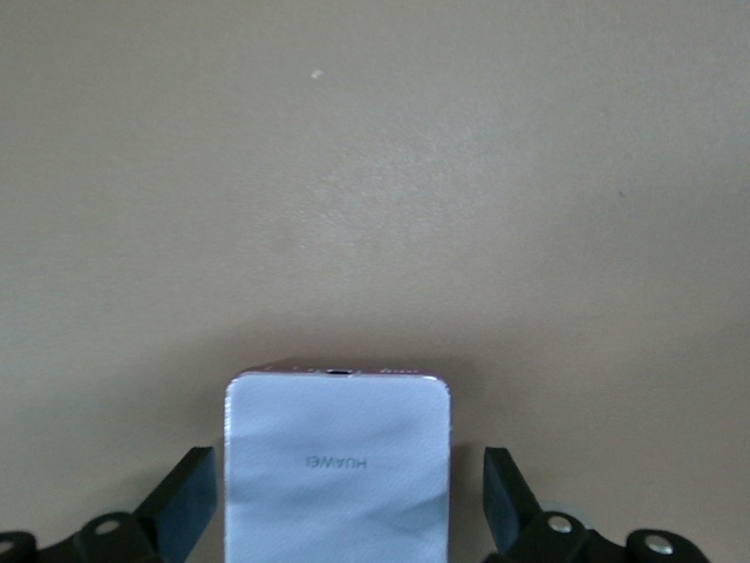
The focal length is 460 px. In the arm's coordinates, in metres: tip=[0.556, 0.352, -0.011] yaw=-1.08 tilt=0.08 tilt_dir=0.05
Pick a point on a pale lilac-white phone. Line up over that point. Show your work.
Pale lilac-white phone: pixel (339, 470)
Where the gripper would land: (350, 458)
Error right in the picture ≈ -0.002 m
Error up in the picture ≈ 0.005 m (measured in the arm's xy plane; from this camera angle, the point appears below the landing spot)
Picture right, in the arm's axes = (cos(yaw), sin(yaw)) = (cos(-1.08), sin(-1.08)) = (0.471, -0.882)
Picture up, in the arm's axes = (-sin(yaw), cos(yaw)) = (0.882, 0.471)
Move = error right · picture right + error up · picture up = -0.002 · (0.471, -0.882) + 0.005 · (0.882, 0.471) = (0.003, 0.004) m
Target = tip + move = (0.556, 0.352) + (0.003, 0.004) = (0.559, 0.356) m
Distance to move = √(0.003² + 0.004²) = 0.005 m
Lined up already (within 0.02 m)? 0.005 < 0.02, so yes
